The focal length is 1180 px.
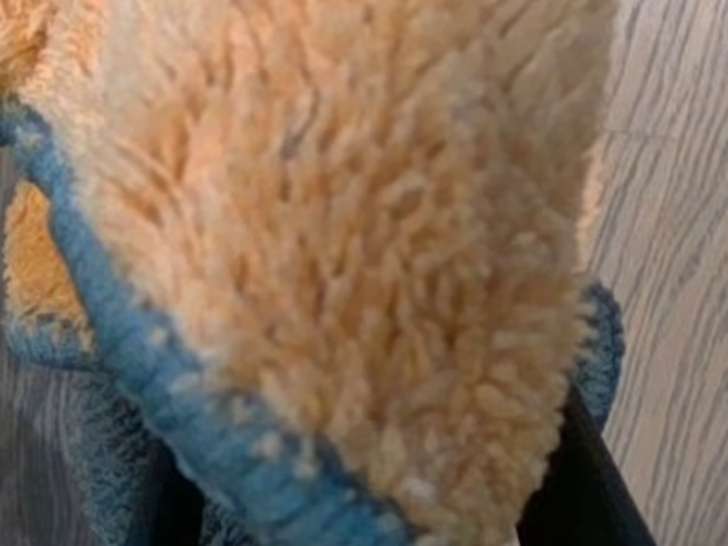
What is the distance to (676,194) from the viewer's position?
0.432 metres

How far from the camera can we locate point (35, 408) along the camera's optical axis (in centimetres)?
46.5

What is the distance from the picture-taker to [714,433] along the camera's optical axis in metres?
0.480

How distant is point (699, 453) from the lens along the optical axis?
485 mm

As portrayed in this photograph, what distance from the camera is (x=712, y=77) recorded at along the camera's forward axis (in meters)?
0.412

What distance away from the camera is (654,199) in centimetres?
43.3

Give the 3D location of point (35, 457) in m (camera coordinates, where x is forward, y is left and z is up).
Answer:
(0.475, 0.137, -0.077)

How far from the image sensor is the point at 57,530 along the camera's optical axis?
49.0cm

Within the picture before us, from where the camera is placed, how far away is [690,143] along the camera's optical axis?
423 mm

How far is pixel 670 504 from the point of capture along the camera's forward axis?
497 millimetres
